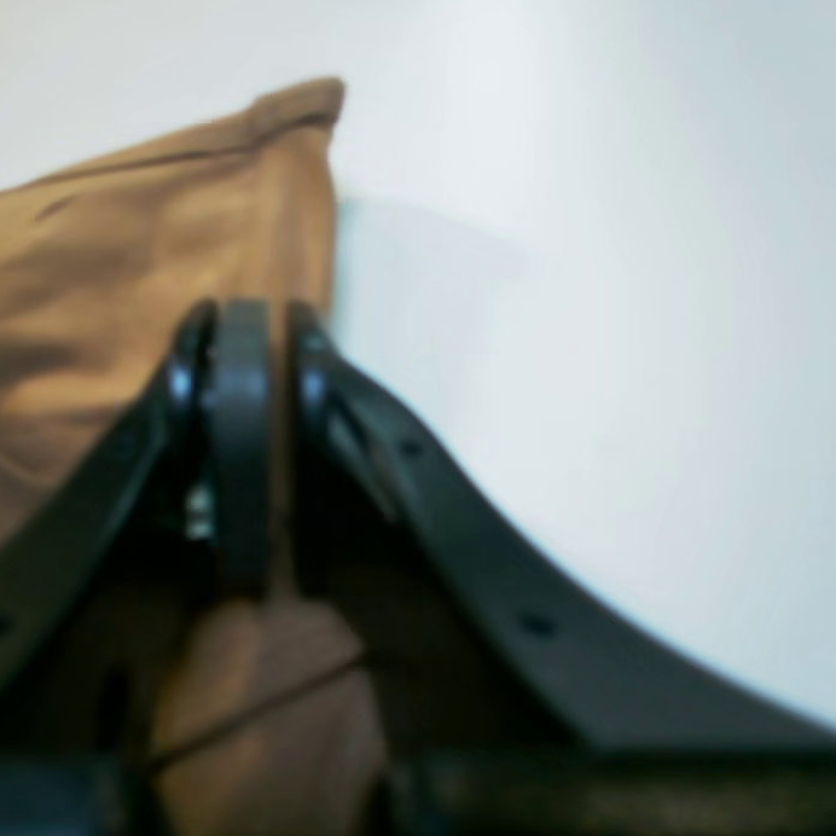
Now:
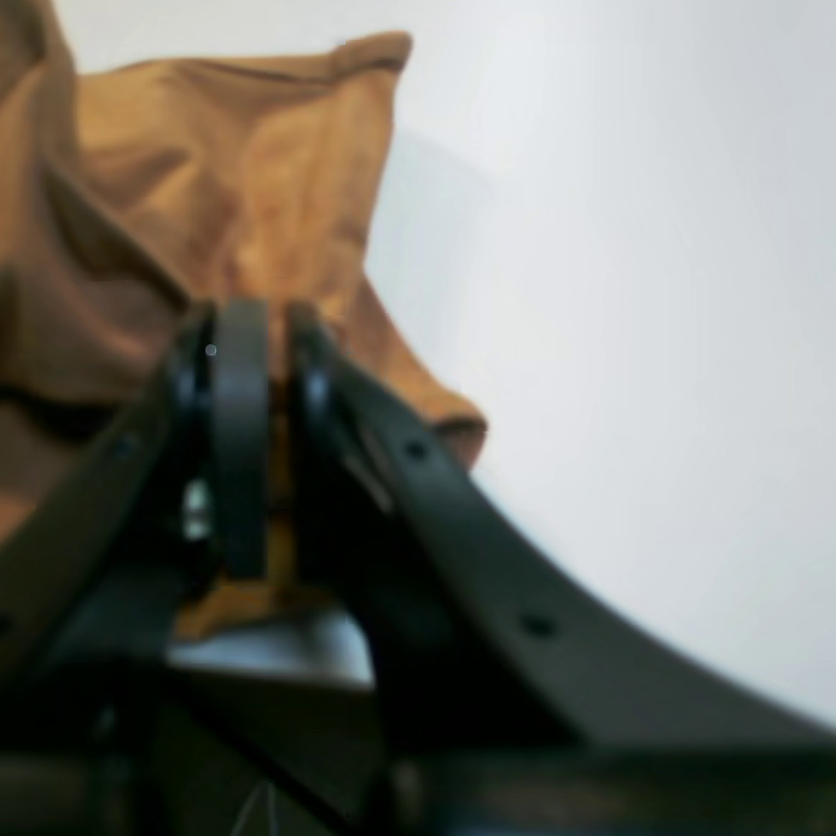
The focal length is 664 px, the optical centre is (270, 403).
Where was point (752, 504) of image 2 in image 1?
[630, 548]
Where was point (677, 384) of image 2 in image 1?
[535, 414]
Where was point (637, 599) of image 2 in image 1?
hidden
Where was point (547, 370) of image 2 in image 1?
hidden
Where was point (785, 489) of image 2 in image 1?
[673, 523]
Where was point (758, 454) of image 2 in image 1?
[636, 484]
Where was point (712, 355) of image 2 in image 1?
[576, 373]
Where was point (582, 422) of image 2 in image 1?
hidden
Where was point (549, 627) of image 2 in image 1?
on the gripper
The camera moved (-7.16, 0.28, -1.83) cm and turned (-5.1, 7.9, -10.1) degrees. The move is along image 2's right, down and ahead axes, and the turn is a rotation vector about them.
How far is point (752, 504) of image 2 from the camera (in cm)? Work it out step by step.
Match in image 1: (630, 548)
Lens distortion: small
With the camera's turn undone = (630, 548) rotated by (5.1, -7.9, 10.1) degrees = (491, 529)
Disparity in x = 491 - 752 = -261 px
Pixels from centre = 491 - 270 = 221 px
Depth = (focal length * move right - pixels from centre * move ahead) / disparity = (664 * (-7.16) - 221 * (-1.83)) / (-261) = (-4754.24 - (-404.43)) / (-261) = -4349.81 / (-261) = 16.7 cm
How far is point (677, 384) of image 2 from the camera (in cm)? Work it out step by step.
Match in image 1: (535, 414)
Lens distortion: small
With the camera's turn undone = (535, 414) rotated by (5.1, -7.9, 10.1) degrees = (433, 392)
Disparity in x = 433 - 677 = -244 px
Pixels from centre = 433 - 270 = 163 px
Depth = (focal length * move right - pixels from centre * move ahead) / disparity = (664 * (-7.16) - 163 * (-1.83)) / (-244) = (-4754.24 - (-298.29)) / (-244) = -4455.95 / (-244) = 18.3 cm
